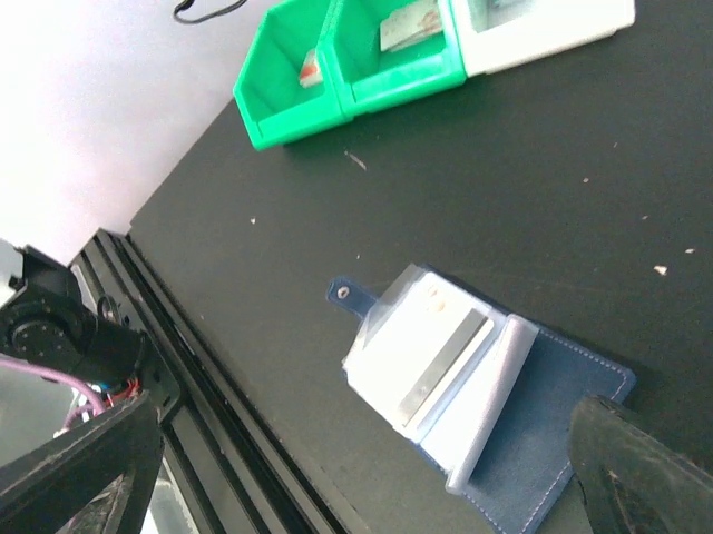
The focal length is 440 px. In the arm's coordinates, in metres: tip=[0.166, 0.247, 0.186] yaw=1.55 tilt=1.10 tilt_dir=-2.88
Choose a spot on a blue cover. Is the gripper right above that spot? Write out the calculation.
Blue cover: pixel (520, 475)
Going straight down, the gripper lands at: (523, 492)
Error right in the image ~ 0.001 m
Error up in the image ~ 0.008 m
Image right, in the arm's axes = (cos(yaw), sin(yaw)) = (cos(1.55), sin(1.55)) = (0.021, 1.000)
Image up, in the arm's axes = (-sin(yaw), cos(yaw)) = (-1.000, 0.021)
Move = error right * image right + error up * image up = 0.001 * (0.021, 1.000) + 0.008 * (-1.000, 0.021) = (-0.008, 0.001) m
Target = tip + move = (0.166, 0.247) + (-0.008, 0.001) = (0.158, 0.248) m
Distance to move = sqrt((-0.008)**2 + 0.001**2) = 0.008 m
Lined up (within 0.02 m)? 0.008 < 0.02, so yes
